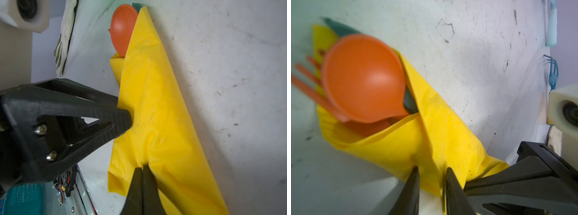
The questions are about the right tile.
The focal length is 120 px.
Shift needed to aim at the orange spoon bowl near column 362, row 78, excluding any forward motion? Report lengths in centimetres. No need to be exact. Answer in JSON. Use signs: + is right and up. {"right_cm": -3, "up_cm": 7}
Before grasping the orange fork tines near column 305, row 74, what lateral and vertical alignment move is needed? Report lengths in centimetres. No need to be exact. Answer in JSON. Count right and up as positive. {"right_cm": -6, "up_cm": 7}
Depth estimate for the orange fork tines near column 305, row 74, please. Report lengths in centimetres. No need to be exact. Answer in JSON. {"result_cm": 6}
